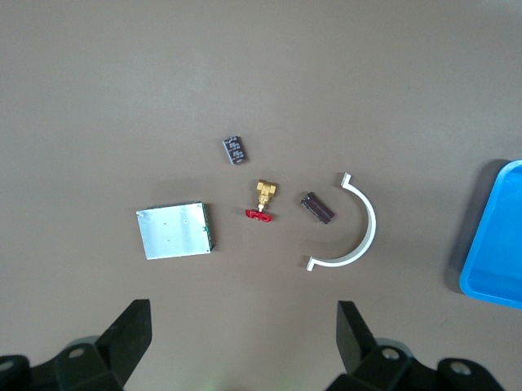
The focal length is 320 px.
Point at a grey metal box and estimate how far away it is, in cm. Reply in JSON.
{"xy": [176, 230], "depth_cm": 59.9}
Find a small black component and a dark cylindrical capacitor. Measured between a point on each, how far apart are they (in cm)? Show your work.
Small black component: pixel (235, 151), depth: about 57.6 cm
Dark cylindrical capacitor: pixel (316, 208), depth: about 58.4 cm
Offset across the image: about 18.2 cm
Depth offset = 58.4 - 57.6 = 0.8 cm
Distance = sqrt(offset across the image^2 + depth offset^2) = sqrt(18.2^2 + 0.8^2) = 18.2 cm
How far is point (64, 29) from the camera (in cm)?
57.9
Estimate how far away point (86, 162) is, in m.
0.623
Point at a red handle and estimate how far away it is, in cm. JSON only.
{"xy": [258, 216], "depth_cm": 58.0}
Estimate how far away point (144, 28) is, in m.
0.568
